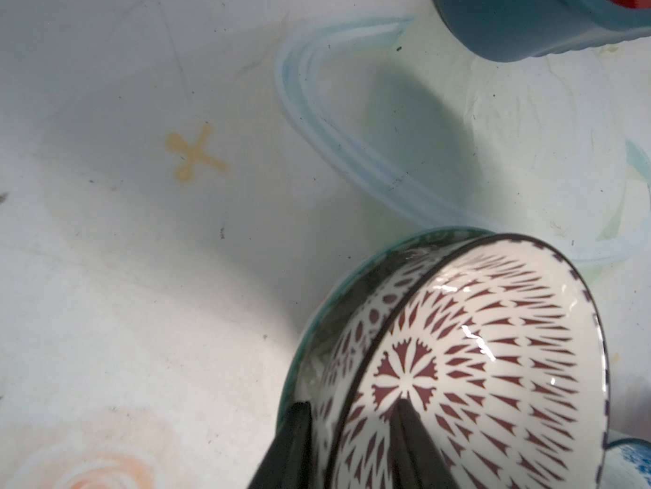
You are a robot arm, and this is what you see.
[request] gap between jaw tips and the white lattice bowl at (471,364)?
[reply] Distance is 7.0cm.
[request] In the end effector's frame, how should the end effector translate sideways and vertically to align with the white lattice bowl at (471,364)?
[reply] The gripper should go 5.3cm to the right and 2.7cm down.
